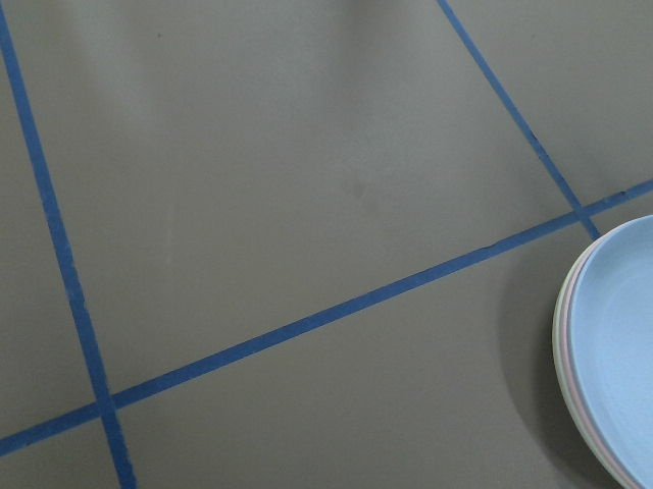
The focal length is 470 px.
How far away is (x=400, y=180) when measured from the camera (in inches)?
15.55

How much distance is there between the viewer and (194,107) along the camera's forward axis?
0.39m

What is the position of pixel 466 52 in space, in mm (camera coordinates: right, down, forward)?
(134, -188, 456)

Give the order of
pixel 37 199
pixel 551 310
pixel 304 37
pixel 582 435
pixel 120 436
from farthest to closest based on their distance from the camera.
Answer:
pixel 304 37, pixel 551 310, pixel 37 199, pixel 582 435, pixel 120 436

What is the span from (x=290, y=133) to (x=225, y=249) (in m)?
0.11

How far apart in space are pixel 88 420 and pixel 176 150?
204mm

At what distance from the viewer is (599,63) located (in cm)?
47.8

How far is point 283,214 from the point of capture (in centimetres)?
36.9

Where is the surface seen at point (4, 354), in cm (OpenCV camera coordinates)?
(-20.9, 6.9, 30.6)

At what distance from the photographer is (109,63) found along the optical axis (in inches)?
15.50

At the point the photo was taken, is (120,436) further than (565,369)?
No

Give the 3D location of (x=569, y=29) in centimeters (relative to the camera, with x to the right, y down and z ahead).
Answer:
(25.1, -22.6, 48.9)

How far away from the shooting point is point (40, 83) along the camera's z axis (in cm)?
37.8

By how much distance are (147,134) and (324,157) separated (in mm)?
142

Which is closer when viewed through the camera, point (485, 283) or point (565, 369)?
point (565, 369)

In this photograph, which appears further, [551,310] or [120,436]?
[551,310]

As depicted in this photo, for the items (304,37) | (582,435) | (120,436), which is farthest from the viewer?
(304,37)

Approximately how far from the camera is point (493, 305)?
0.37 meters

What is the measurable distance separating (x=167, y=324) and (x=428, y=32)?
0.36m

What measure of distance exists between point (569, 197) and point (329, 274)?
228mm

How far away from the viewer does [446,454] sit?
0.32 meters

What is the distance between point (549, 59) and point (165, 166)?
0.38 metres

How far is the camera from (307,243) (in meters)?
0.36
